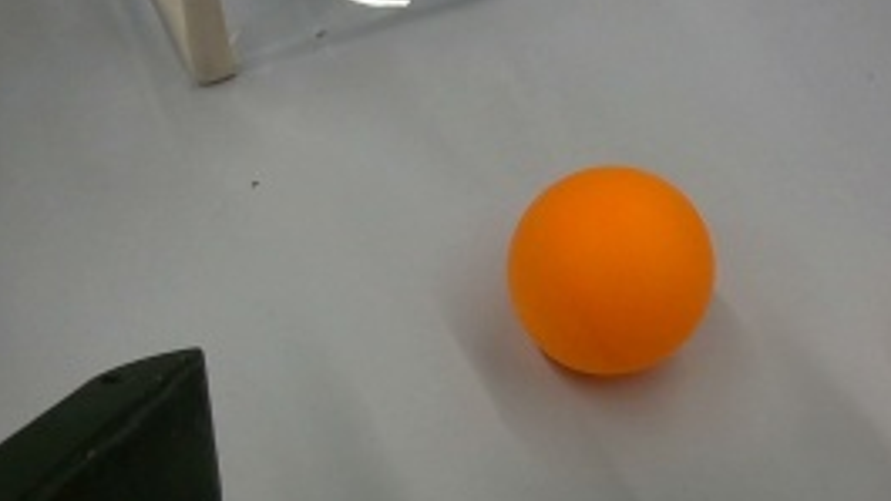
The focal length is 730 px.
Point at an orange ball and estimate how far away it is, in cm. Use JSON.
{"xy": [610, 253], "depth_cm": 12.6}
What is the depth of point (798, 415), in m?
0.149
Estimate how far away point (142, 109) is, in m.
0.185
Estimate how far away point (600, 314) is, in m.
0.129
